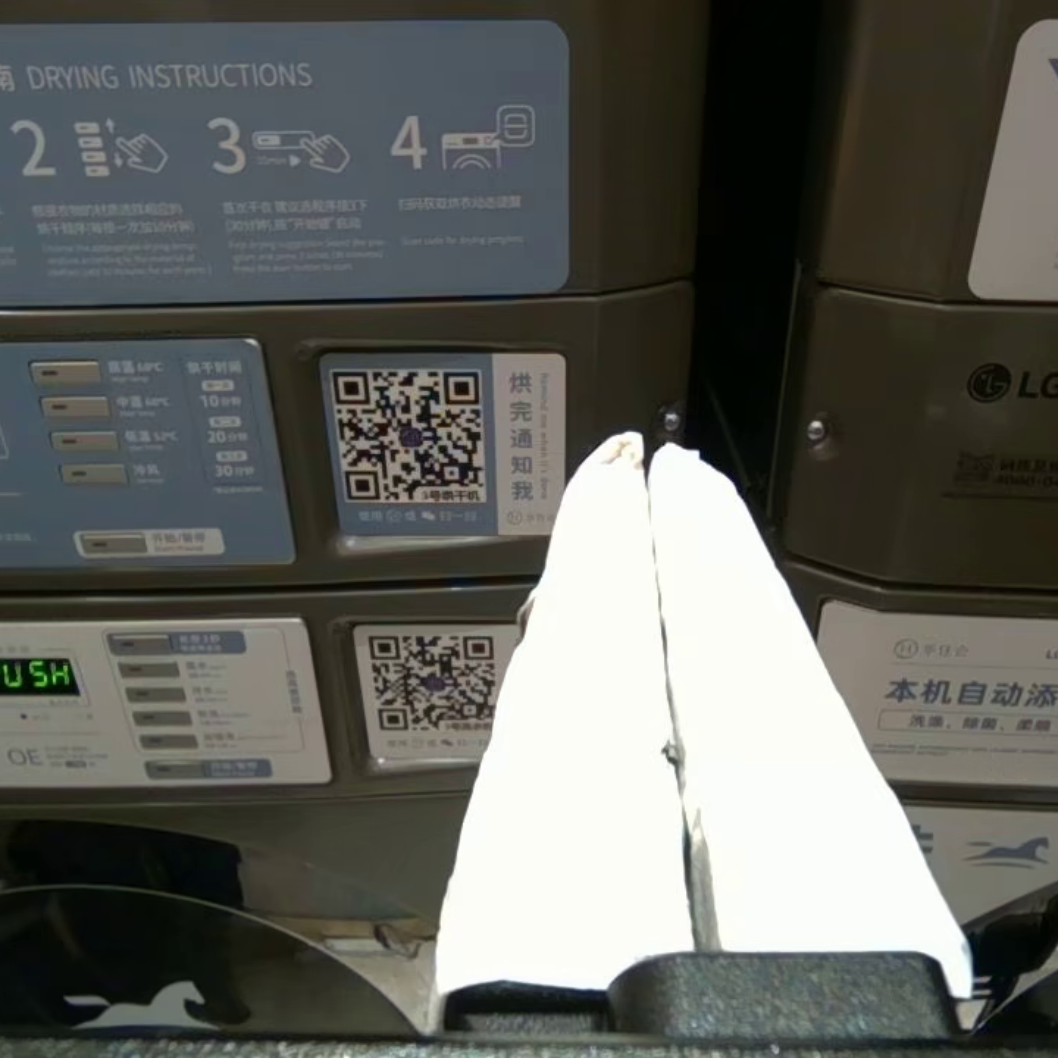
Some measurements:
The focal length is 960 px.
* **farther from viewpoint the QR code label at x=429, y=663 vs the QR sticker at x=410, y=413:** The QR code label.
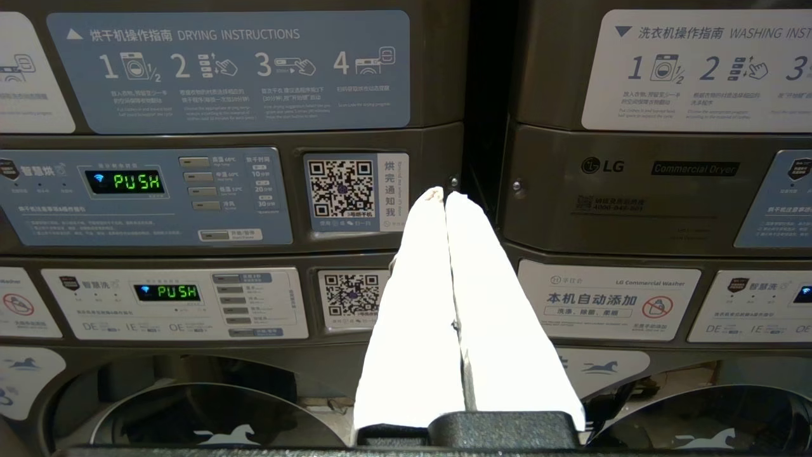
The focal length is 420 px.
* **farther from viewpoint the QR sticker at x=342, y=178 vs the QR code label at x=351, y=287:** The QR code label.
